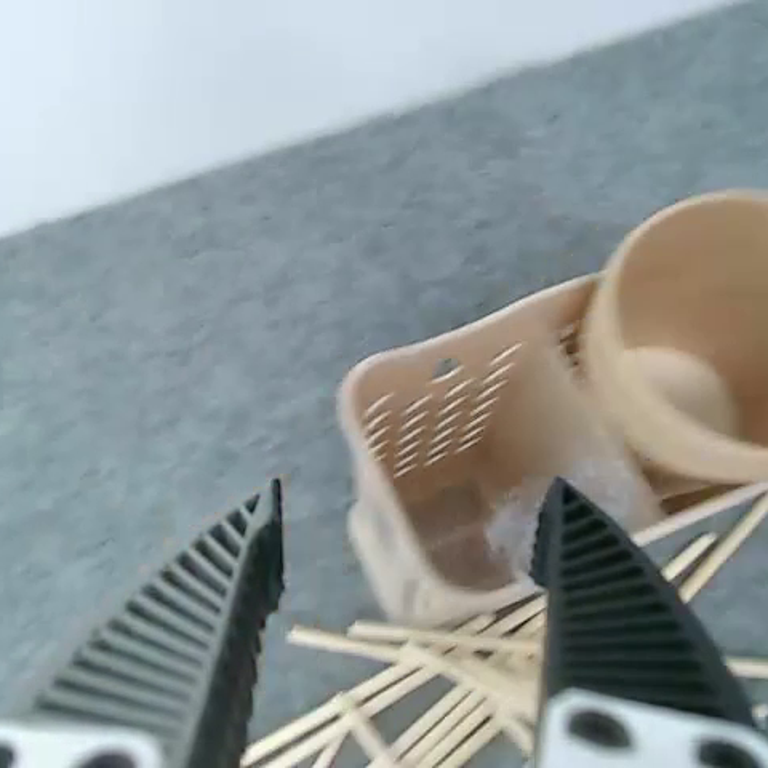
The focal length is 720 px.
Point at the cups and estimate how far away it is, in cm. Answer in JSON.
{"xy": [727, 327], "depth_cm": 24.3}
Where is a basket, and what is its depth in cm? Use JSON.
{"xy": [463, 466], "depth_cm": 34.6}
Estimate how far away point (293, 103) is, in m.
0.427
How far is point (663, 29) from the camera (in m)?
0.481
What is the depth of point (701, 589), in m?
0.331
